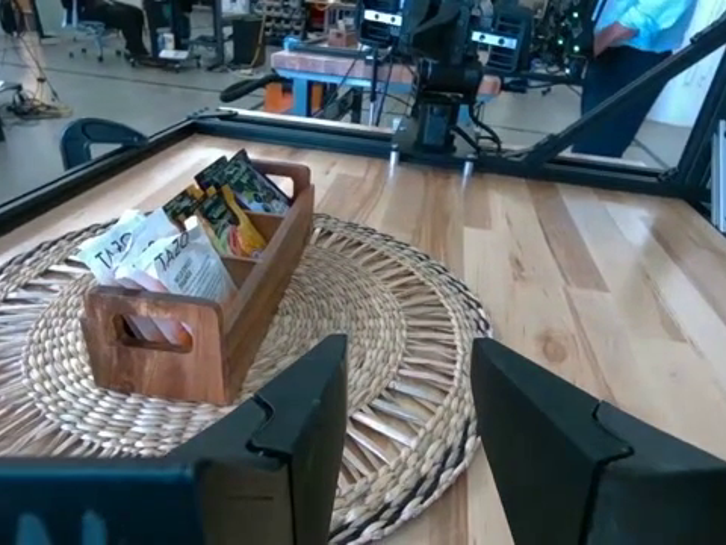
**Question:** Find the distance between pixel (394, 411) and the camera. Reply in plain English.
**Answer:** Around 28.3 cm.

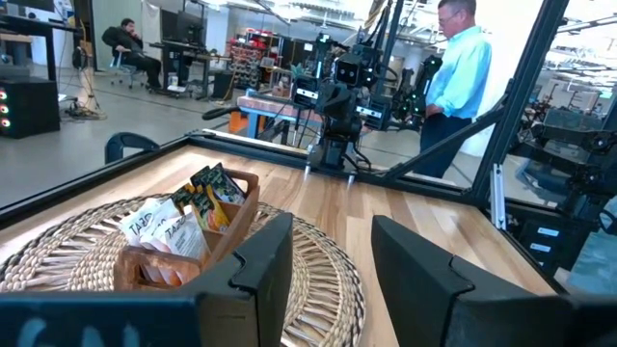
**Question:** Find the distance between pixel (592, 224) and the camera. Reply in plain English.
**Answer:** Around 76.8 cm.

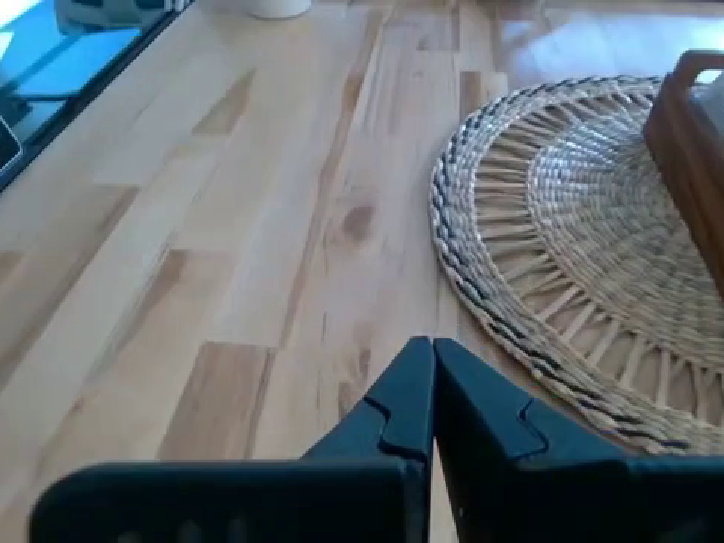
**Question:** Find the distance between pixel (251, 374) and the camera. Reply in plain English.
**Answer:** Around 24.6 cm.

